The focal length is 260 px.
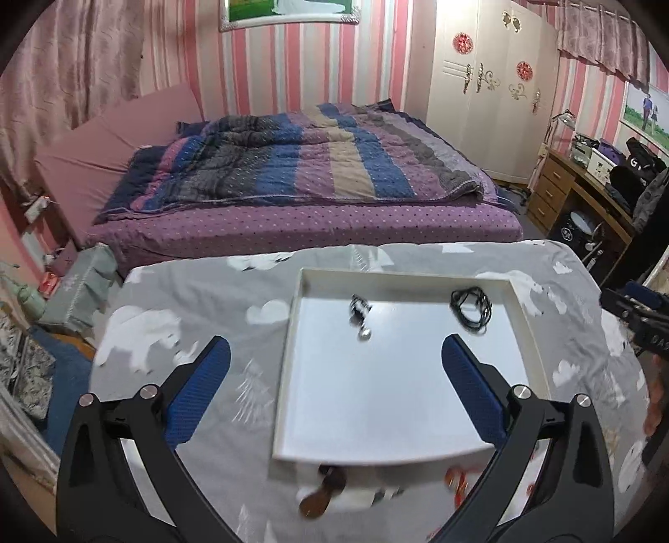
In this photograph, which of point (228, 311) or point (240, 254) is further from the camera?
point (240, 254)

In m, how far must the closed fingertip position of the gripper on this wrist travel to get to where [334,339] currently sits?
0.183

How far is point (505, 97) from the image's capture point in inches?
64.43

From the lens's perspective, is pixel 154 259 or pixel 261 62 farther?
pixel 261 62

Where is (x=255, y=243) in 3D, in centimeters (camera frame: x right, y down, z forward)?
(-29.7, -9.3, 95.9)

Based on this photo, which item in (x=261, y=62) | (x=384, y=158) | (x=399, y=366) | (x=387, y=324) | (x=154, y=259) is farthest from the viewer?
(x=261, y=62)

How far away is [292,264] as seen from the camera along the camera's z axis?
38.6 centimetres

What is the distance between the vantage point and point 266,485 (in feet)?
0.591

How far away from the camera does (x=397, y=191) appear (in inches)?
39.71

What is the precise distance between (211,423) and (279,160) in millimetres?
1253

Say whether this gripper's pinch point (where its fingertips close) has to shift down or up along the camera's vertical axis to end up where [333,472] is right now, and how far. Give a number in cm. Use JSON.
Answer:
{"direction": "down", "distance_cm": 15.9}

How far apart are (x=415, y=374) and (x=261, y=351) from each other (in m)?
0.184

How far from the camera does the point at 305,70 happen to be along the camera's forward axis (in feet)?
6.918

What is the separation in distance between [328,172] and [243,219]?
42.7 cm

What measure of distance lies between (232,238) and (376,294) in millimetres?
752

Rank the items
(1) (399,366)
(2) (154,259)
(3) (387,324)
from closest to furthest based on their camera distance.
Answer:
1. (1) (399,366)
2. (3) (387,324)
3. (2) (154,259)

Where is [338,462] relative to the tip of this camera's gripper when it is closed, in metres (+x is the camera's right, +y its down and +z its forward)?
(0.006, 0.142, 0.056)

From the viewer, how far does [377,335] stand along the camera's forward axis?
1.019 feet

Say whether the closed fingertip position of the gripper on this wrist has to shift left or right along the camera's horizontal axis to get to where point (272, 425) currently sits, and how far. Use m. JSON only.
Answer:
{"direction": "left", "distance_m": 0.063}

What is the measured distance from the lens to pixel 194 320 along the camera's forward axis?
31.1 centimetres

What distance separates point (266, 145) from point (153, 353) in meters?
1.453

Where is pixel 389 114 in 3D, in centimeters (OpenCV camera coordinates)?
(53.0, -143.8, 208.5)

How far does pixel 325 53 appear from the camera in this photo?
6.440 feet

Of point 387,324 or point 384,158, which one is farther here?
point 384,158

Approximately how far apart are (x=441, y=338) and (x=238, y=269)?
30.7 cm

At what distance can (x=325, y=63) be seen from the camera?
6.714 ft

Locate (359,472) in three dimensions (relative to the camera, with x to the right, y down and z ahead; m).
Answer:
(0.026, 0.202, 0.196)
